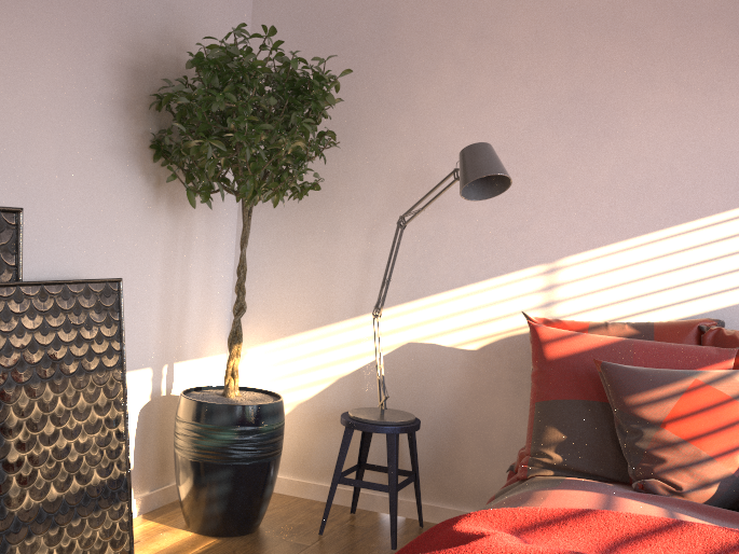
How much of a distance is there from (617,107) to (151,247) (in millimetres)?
1973

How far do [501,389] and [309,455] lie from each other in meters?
0.97

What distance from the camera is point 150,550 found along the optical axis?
360 centimetres

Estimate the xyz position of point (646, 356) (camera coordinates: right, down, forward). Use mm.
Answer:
(975, 279, 3315)

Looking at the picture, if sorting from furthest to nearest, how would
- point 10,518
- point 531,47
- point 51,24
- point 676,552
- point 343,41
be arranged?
point 343,41
point 531,47
point 51,24
point 10,518
point 676,552

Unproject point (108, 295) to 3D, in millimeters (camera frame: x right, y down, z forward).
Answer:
(-921, 67, 3421)

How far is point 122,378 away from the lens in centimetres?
348

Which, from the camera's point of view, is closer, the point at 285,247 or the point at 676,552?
the point at 676,552

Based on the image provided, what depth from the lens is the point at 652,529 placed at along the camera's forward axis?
2.23 m

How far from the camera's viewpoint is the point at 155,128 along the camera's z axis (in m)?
3.87

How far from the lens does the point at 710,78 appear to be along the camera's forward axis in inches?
146

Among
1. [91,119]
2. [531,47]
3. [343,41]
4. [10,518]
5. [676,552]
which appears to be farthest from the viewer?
[343,41]

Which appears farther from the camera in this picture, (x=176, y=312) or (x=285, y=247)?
(x=285, y=247)

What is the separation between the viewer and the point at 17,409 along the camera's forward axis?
300 centimetres

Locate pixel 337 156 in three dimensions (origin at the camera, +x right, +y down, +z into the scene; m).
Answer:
(-0.14, -0.54, 4.32)

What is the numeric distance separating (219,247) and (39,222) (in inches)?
46.3

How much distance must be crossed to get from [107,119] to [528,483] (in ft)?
6.59

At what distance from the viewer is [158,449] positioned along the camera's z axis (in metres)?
4.09

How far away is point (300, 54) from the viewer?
14.3 ft

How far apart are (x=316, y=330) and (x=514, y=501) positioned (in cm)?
171

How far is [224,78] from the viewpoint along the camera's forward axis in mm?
3479

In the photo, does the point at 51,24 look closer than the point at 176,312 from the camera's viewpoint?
Yes

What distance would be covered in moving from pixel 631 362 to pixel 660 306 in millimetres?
587
